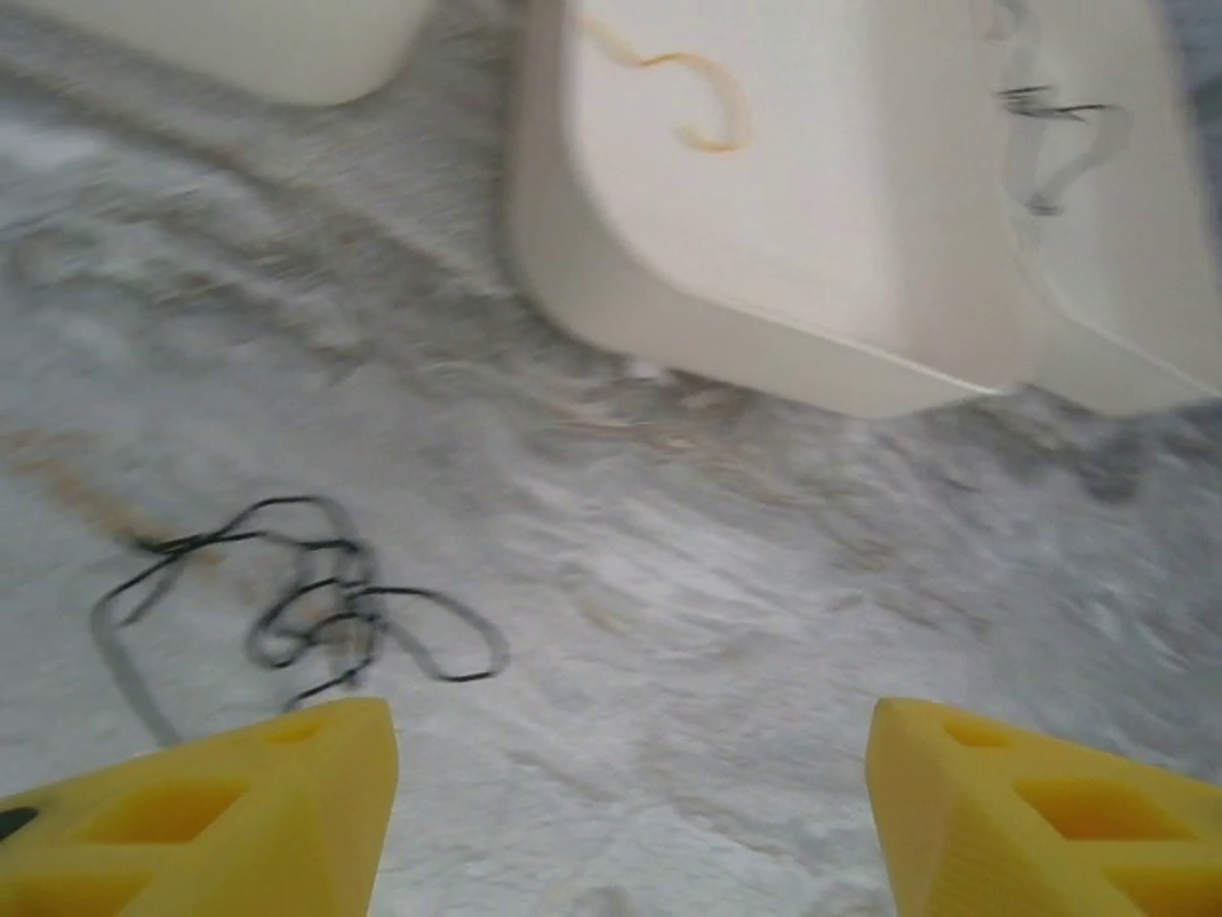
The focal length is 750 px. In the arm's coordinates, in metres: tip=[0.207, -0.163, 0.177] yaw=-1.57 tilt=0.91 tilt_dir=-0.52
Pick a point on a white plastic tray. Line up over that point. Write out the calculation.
White plastic tray: at (298, 52)
Where the gripper would land: (337, 716)
Gap right in the image ≈ -0.044 m
Gap up in the image ≈ 0.200 m
Image right, in the arm's axes = (cos(yaw), sin(yaw)) = (cos(-1.57), sin(-1.57)) = (0.001, -1.000)
Image up, in the arm's axes = (-sin(yaw), cos(yaw)) = (1.000, 0.001)
Move = gap right × image right + gap up × image up = -0.044 × (0.001, -1.000) + 0.200 × (1.000, 0.001) = (0.200, 0.044) m
Target = tip + move = (0.207, -0.163) + (0.200, 0.044) = (0.407, -0.119) m
Distance to move = √(0.200² + 0.044²) = 0.205 m
Already lined up (within 0.02 m)? 0.205 ≥ 0.02, so no
